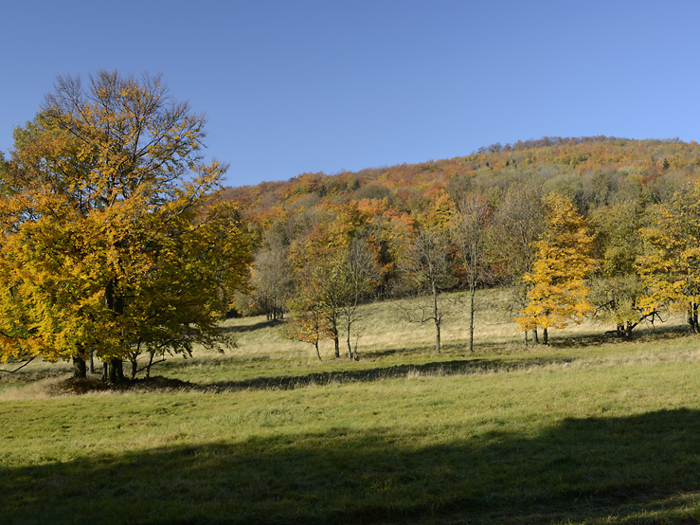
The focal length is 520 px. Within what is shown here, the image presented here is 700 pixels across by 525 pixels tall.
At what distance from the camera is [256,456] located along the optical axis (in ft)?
31.9

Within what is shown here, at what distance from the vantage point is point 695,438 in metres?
9.29

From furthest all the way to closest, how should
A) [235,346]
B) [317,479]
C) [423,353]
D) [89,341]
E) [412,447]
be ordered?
1. [423,353]
2. [235,346]
3. [89,341]
4. [412,447]
5. [317,479]

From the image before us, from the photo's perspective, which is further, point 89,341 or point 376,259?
point 376,259

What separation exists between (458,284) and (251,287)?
52737mm

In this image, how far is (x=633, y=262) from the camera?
4002 cm

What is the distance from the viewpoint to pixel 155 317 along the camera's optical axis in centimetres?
2008

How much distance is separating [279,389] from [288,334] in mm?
21137

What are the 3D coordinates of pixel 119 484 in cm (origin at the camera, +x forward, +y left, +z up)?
(854, 372, -360)

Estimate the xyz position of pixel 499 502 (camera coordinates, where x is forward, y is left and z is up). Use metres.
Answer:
(7.03, -2.04, -3.26)

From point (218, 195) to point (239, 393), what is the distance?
776 centimetres

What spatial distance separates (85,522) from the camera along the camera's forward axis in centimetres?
715

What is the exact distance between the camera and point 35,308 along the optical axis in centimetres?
1931

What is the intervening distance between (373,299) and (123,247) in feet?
185

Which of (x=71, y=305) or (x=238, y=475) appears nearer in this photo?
(x=238, y=475)

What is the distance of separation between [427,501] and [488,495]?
868 mm

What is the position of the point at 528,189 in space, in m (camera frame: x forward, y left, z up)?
(68.24, -23.72, 9.76)

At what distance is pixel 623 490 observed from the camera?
7251 millimetres

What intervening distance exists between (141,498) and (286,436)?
382 cm

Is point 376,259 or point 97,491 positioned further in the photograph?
point 376,259

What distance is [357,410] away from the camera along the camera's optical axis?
13895 millimetres

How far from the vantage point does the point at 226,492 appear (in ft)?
25.7

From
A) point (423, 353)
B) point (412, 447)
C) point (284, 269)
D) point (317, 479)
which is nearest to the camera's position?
point (317, 479)
